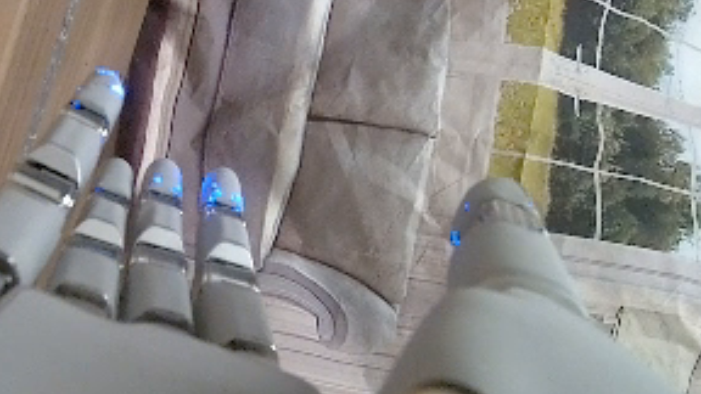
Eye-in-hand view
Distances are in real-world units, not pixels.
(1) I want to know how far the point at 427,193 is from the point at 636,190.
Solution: Around 23.2 cm.
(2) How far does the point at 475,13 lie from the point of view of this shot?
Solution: 69.2 cm from the camera.
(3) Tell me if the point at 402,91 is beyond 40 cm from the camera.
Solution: Yes
